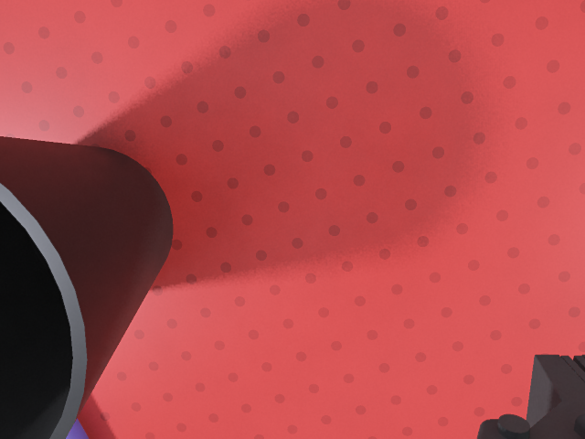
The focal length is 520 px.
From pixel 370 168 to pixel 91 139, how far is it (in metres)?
0.108

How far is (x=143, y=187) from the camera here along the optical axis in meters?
0.181

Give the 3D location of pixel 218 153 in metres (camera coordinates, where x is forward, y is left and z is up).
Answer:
(0.197, 0.028, 0.025)

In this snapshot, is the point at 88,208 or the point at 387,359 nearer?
the point at 88,208

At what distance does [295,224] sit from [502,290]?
0.084 meters

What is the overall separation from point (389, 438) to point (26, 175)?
0.177 metres

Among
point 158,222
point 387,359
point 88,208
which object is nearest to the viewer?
point 88,208

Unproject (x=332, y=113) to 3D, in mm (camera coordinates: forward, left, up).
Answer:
(191, -15, 39)

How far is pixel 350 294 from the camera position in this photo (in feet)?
0.675

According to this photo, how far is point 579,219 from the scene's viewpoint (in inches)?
7.56

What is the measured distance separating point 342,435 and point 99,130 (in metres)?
0.160

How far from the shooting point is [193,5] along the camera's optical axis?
186 mm

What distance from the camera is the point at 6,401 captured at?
0.149 metres

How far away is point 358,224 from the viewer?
19.9 cm

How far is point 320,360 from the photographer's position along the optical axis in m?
0.213

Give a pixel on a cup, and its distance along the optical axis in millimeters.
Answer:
[91,262], 115 millimeters

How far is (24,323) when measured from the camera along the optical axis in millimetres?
182

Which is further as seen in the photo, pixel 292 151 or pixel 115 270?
pixel 292 151
